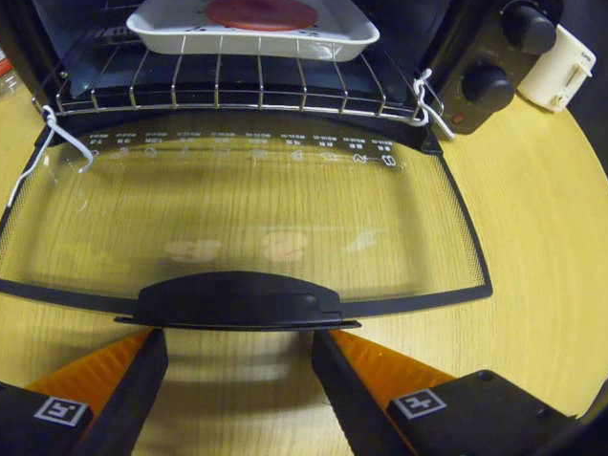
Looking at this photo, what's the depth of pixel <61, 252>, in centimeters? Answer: 13.8 cm
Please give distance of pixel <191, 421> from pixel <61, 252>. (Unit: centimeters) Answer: 12.8 cm
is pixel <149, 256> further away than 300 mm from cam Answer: no
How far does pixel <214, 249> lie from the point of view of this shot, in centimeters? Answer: 16.0 cm
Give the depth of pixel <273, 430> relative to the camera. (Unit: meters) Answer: 0.125 m
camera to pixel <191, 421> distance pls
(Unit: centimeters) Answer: 11.9 cm
